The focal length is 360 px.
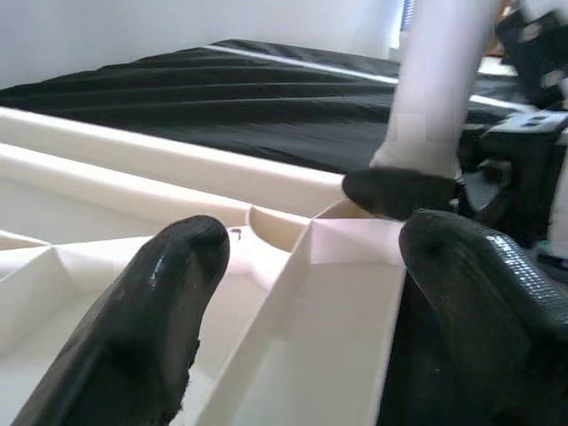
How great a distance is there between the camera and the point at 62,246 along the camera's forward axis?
0.178 meters

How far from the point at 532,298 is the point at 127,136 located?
0.858 ft

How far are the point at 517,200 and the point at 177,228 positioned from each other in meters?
0.153

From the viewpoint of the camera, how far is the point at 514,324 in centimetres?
5.9

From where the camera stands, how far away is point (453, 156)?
181mm

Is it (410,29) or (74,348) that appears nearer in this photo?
(74,348)

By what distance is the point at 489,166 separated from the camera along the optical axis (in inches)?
6.87

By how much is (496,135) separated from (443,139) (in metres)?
0.023

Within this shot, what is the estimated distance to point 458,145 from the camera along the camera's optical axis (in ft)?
0.590

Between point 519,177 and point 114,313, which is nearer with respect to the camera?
point 114,313

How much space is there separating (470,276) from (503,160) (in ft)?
0.395

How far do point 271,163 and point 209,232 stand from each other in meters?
0.148

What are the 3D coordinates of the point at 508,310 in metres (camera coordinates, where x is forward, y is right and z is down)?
(0.060, 0.036, 0.016)

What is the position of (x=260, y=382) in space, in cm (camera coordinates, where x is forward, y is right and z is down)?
(14.9, -1.2, 6.9)

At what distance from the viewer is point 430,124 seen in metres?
0.173

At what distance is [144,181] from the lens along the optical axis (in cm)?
21.8

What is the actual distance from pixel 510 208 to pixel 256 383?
0.452 ft

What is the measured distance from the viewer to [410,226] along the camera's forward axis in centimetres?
9.6

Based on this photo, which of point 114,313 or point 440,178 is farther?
point 440,178

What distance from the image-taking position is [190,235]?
79 mm

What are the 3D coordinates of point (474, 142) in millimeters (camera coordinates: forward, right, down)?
(177, 90, -36)
